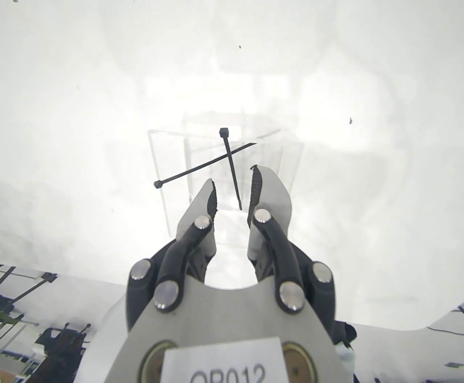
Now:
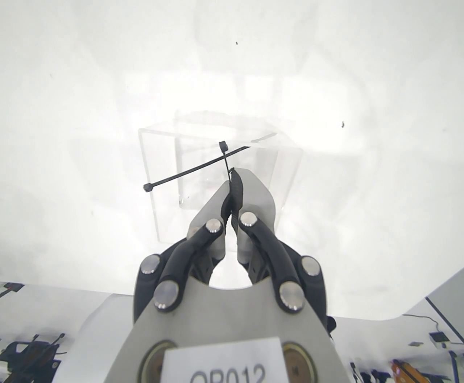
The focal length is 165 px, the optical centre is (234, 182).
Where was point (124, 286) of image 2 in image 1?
hidden
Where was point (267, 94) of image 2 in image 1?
[271, 90]
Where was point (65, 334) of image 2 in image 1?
[91, 325]
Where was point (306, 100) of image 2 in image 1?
[312, 94]
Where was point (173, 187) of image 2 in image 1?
[182, 185]
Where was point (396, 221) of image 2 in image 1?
[418, 222]
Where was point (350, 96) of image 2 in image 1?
[359, 88]
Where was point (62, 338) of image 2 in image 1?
[89, 328]
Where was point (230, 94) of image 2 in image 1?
[235, 93]
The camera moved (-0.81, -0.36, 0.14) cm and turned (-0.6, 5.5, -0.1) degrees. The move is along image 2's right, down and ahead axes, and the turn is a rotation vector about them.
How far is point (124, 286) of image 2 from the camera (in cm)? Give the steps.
Same point in image 1: hidden, so can't triangulate
Estimated depth ≈ 25.4 cm
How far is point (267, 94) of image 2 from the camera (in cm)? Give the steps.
Same point in image 1: (271, 90)
Lens distortion: small
With the camera's turn undone = (271, 90) rotated by (0.6, -5.5, 0.1) degrees = (255, 89)
Shift in x = 255 - 267 = -12 px
Pixels from centre = 255 - 234 = 21 px
Depth = (focal length · move right - pixels from centre · move ahead) / shift = (165 · (-0.81) - 21 · 0.14) / (-12) = (-133.65 - 2.94) / (-12) = -136.59 / (-12) = 11.4 cm
